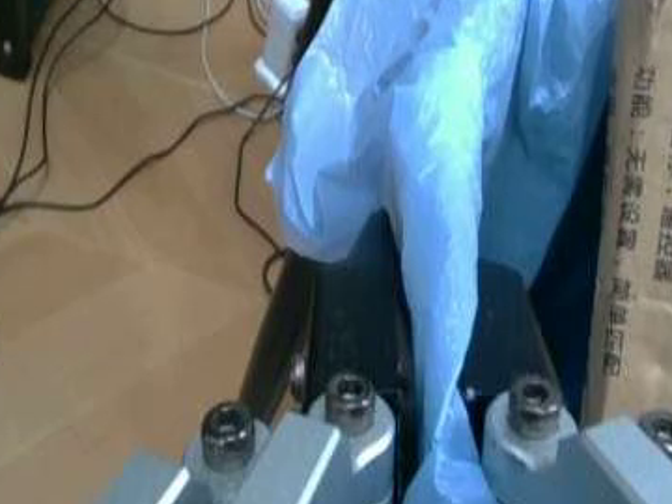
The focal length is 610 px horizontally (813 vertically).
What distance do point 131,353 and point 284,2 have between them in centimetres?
61.9

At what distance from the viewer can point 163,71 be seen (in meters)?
1.282

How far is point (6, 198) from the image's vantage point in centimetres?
103.2

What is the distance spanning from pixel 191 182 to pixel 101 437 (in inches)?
16.33

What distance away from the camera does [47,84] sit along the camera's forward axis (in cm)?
117.9

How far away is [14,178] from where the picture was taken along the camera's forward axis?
41.51 inches

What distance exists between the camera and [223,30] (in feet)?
4.613

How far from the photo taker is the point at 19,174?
3.489 ft

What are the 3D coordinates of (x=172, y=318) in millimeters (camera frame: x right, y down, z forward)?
(-272, 82, 1010)

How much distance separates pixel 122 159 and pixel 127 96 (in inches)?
5.30

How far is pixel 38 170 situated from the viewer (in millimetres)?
1077

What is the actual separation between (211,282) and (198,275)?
0.025 meters

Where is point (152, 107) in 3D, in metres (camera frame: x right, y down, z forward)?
(-0.372, -0.219, 1.226)

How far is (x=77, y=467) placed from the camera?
85.4 centimetres

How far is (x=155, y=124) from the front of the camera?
120.7cm

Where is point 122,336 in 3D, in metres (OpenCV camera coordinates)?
(-0.340, 0.101, 0.968)

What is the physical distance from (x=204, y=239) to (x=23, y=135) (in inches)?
14.05

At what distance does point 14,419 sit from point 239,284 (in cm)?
38.0
